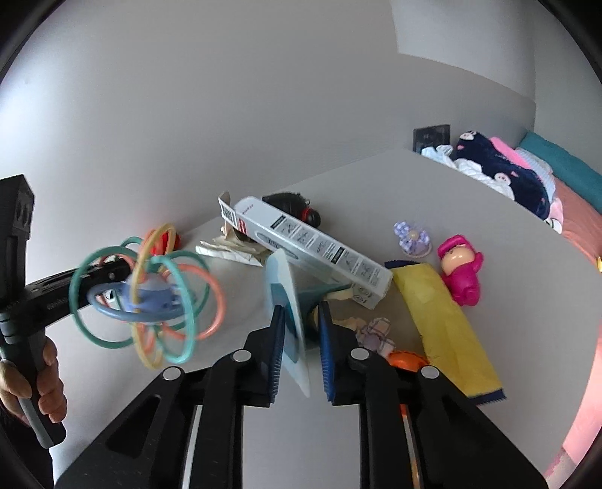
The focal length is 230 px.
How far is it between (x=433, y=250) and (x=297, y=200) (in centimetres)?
15.4

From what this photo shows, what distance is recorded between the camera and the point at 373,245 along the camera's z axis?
235 millimetres

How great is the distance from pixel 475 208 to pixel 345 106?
256 millimetres

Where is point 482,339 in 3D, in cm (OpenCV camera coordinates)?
(15.1, 7.0, 13.7)

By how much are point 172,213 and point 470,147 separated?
2.175 ft

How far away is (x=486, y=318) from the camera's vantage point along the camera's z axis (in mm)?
149

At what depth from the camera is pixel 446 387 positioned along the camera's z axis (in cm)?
5.6

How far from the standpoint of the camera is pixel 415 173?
33.6 cm

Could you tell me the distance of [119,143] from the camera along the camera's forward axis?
0.192 meters

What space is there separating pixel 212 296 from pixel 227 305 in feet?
0.072

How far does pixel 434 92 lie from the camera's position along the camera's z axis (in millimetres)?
377

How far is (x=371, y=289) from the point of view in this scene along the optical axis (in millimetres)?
166

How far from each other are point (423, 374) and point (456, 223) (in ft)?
0.794

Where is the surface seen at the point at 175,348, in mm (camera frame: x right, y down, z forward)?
(-117, 88, 180)

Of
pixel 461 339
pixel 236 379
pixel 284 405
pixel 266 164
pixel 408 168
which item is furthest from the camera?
pixel 408 168

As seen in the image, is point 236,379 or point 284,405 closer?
point 236,379

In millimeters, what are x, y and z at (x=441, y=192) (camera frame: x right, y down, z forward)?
(209, -93, 289)

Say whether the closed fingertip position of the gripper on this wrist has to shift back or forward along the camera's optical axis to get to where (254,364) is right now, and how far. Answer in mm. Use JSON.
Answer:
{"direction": "back", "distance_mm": 51}

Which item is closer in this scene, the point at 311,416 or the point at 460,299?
the point at 311,416

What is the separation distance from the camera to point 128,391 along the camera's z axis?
146 mm

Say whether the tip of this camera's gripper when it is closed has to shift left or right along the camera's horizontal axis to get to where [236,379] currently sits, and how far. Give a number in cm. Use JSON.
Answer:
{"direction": "left", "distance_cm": 2.3}

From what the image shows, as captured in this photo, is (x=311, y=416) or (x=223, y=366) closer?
(x=223, y=366)

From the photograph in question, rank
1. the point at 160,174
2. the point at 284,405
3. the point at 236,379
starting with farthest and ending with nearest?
the point at 160,174
the point at 284,405
the point at 236,379

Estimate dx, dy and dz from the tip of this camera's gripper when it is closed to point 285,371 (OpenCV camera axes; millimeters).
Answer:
(-12, 50, 28)

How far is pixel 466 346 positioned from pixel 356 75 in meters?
0.397

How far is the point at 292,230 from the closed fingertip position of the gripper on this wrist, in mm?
81

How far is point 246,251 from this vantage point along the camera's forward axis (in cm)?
24.1
